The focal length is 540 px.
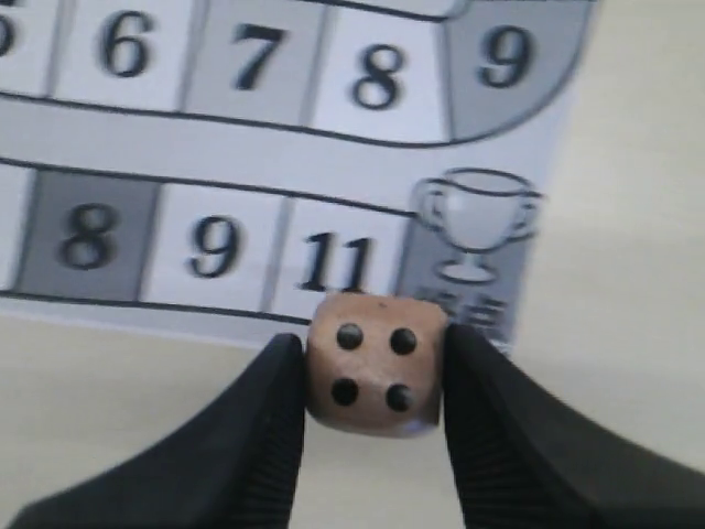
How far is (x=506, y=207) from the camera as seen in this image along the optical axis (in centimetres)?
20.4

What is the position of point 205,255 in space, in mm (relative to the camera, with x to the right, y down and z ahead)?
(-55, 5, 203)

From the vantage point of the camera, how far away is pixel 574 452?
0.221 feet

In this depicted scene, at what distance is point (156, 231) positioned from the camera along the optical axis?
7.96 inches

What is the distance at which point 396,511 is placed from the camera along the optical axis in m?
0.209

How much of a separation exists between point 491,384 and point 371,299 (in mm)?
37

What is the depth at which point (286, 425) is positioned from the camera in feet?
0.323

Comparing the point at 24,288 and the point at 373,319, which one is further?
the point at 24,288

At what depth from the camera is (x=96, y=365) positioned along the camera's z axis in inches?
8.06

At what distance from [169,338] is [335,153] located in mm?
93

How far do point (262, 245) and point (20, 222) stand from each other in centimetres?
8.9

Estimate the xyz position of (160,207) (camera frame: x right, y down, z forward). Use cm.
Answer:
(-7.1, -1.3, 20.2)

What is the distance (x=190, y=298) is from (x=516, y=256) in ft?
0.406

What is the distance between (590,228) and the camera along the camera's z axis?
20.5 centimetres

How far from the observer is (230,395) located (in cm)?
8.9

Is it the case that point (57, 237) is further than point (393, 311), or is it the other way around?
point (57, 237)

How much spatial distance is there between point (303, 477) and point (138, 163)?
0.133 m

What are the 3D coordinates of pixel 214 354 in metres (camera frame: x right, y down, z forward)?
(-0.052, 0.042, 0.205)

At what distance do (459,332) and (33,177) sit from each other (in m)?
0.169

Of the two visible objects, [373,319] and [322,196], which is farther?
[322,196]

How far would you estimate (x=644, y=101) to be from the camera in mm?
203
